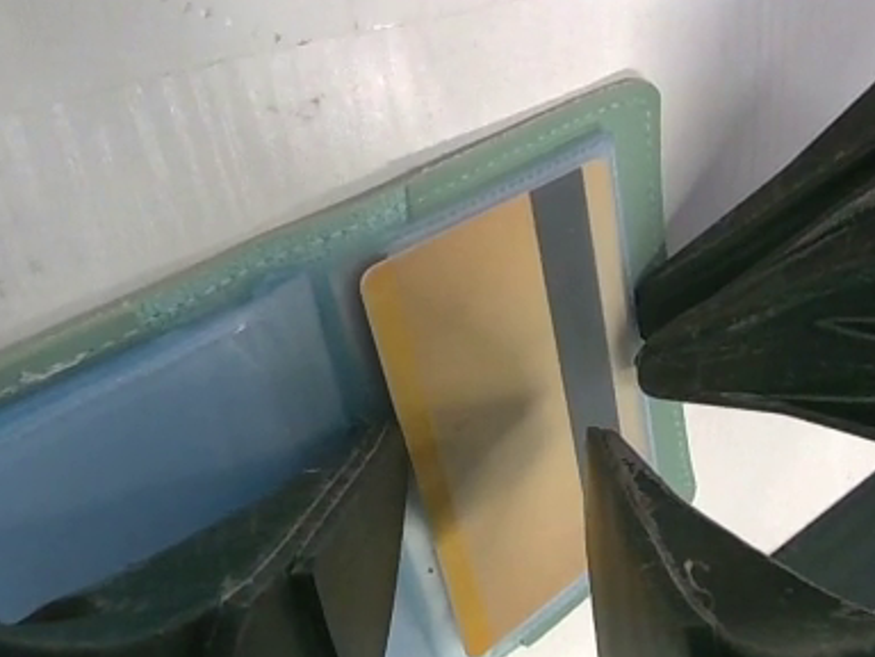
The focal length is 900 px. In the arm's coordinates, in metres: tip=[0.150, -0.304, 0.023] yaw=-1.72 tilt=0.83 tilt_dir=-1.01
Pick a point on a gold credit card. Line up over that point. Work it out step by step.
Gold credit card: at (497, 320)
Going straight down, the gripper lands at: (441, 416)
Offset right in the picture ≈ 0.013 m
Offset up in the picture ≈ 0.015 m
Picture right, in the arm's axes = (cos(yaw), sin(yaw)) = (cos(-1.72), sin(-1.72)) = (-0.149, -0.989)
Picture up, in the arm's axes = (-sin(yaw), cos(yaw)) = (0.989, -0.149)
Move = offset right * picture right + offset up * picture up = 0.013 * (-0.149, -0.989) + 0.015 * (0.989, -0.149) = (0.013, -0.015) m
New position = tip + move = (0.150, -0.304) + (0.013, -0.015) = (0.163, -0.319) m
Length of the move = sqrt(0.013^2 + (-0.015)^2) = 0.01985 m
Lined up before the move (within 0.02 m)? 0.01985 < 0.02, so yes
